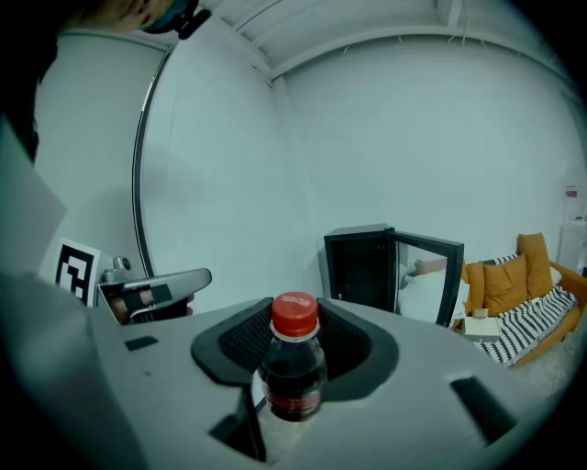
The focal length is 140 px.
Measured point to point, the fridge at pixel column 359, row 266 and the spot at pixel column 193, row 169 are 114.8 cm apart.
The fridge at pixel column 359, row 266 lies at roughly 94.0 cm from the camera.
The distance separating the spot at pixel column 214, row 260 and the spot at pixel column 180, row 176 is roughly 38.6 cm.
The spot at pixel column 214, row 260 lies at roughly 55.6 cm from the camera.
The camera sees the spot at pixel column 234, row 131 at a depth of 72.1 cm.
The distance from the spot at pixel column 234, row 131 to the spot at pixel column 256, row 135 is 22.4 cm.
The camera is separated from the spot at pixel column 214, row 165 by 59.9 cm.
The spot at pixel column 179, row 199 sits 44.9 cm from the camera.
